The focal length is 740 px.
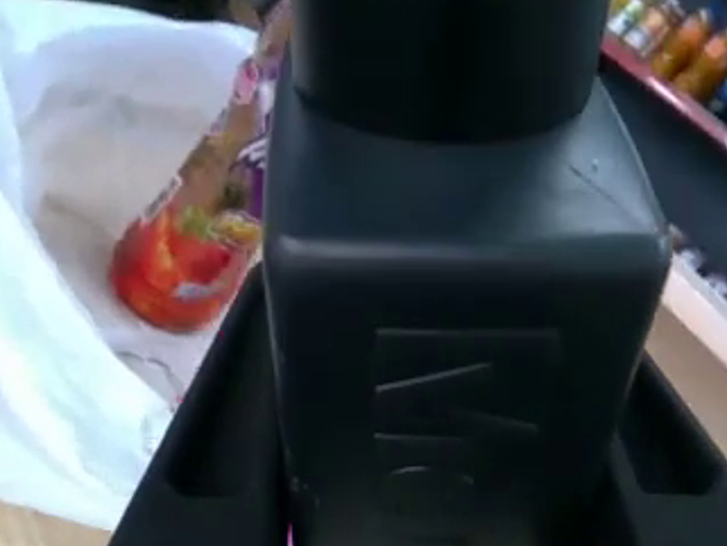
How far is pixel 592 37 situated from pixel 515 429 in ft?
0.123

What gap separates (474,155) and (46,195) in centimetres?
37.4

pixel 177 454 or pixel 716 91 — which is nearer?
pixel 177 454

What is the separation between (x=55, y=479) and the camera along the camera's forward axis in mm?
246

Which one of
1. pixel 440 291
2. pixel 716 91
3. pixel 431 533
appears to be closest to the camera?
pixel 440 291

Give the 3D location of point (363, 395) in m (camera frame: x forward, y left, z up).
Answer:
(0.069, 0.000, -0.012)

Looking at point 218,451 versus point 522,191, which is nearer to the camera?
point 522,191

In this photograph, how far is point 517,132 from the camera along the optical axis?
70 millimetres

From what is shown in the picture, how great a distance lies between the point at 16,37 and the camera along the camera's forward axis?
1.068ft

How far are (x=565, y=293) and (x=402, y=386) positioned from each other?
1.7 centimetres

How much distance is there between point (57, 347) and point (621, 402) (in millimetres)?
258

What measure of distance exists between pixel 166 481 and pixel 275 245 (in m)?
0.035

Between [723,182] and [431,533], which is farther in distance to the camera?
[723,182]

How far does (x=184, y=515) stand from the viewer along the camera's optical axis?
0.077 m

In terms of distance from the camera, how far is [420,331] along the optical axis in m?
0.064

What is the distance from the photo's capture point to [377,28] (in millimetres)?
65

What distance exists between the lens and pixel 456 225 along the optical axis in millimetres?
62

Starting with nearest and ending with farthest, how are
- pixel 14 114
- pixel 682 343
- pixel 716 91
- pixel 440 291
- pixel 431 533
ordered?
pixel 440 291
pixel 431 533
pixel 14 114
pixel 682 343
pixel 716 91

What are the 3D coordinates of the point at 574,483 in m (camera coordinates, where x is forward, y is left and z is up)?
(0.078, -0.022, -0.022)

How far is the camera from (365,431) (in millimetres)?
73

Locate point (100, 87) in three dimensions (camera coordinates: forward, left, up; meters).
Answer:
(0.381, 0.134, 0.094)

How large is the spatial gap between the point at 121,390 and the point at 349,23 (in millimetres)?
255

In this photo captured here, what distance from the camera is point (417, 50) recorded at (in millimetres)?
65
